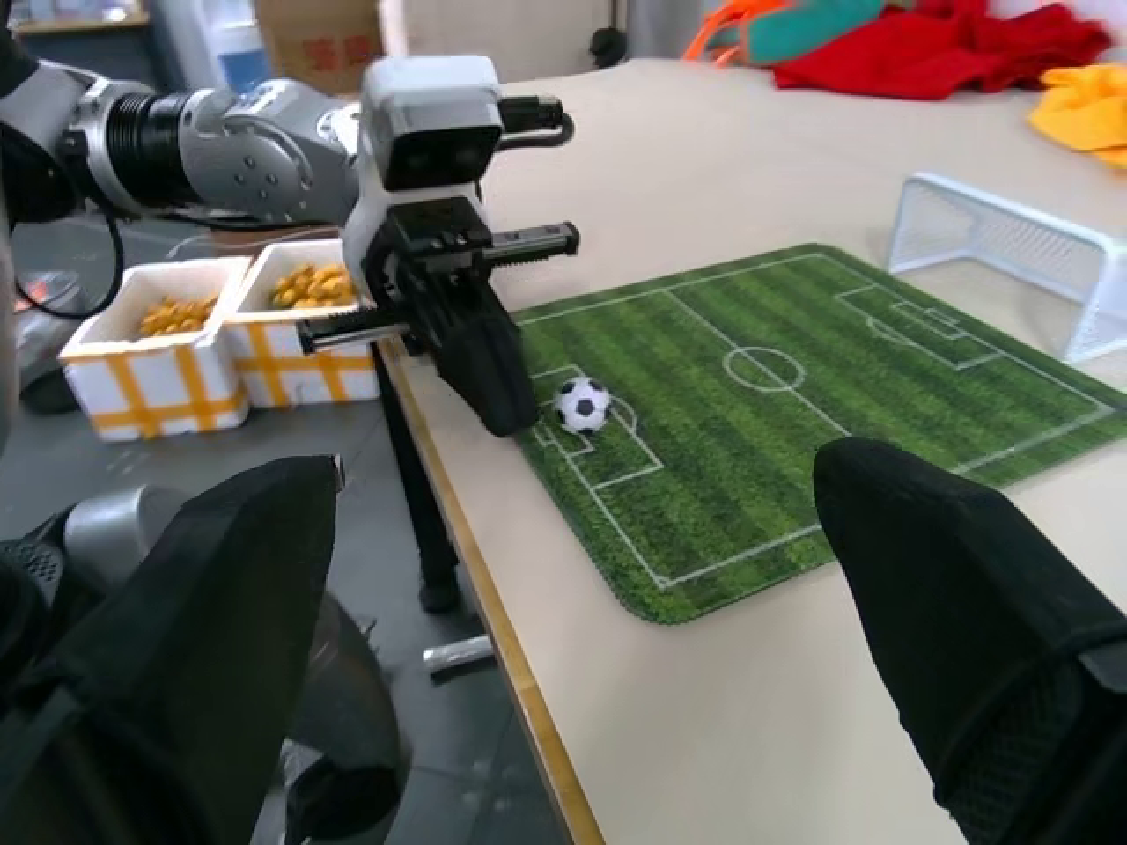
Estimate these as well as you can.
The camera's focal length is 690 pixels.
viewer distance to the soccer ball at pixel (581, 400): 27.0 centimetres
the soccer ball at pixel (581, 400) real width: 2.1 centimetres
